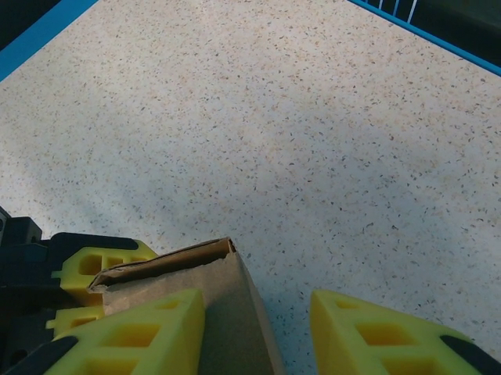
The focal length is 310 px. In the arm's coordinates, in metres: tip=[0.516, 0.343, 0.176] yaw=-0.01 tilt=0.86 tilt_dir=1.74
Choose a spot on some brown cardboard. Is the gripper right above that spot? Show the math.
Brown cardboard: pixel (239, 345)
Spot straight below the gripper: (257, 304)
Offset right in the image ≈ -0.006 m
Offset up in the image ≈ -0.011 m
Image right, in the arm's axes = (cos(yaw), sin(yaw)) = (cos(-0.01), sin(-0.01)) = (1.000, -0.010)
Image up, in the arm's axes = (-sin(yaw), cos(yaw)) = (0.010, 1.000)
Move = offset right × image right + offset up × image up = -0.006 × (1.000, -0.010) + (-0.011) × (0.010, 1.000) = (-0.006, -0.011) m
New position = tip + move = (0.516, 0.343) + (-0.006, -0.011) = (0.510, 0.332) m
Distance to move = √((-0.006)² + (-0.011)²) = 0.013 m
Lined up (within 0.02 m)? 0.013 < 0.02, so yes
